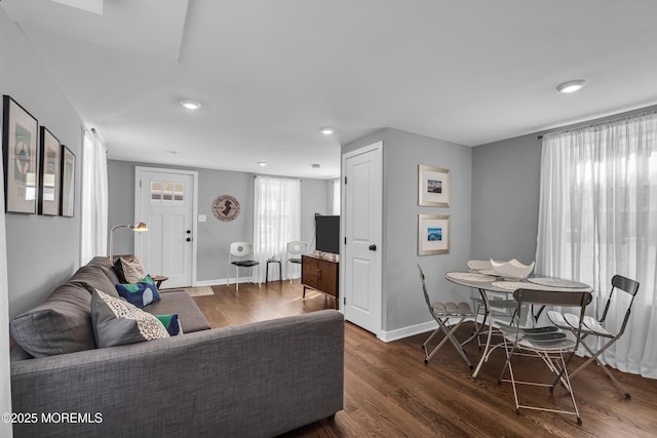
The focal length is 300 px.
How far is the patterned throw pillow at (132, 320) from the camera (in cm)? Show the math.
Edges: (93, 334), (169, 334)
Physical span ≈ 36.4 cm
Span in the image = 169 - 93 = 76 px
Depth = focal length · physical span / span in the image = 300 · 36.4 / 76 = 143.7 cm
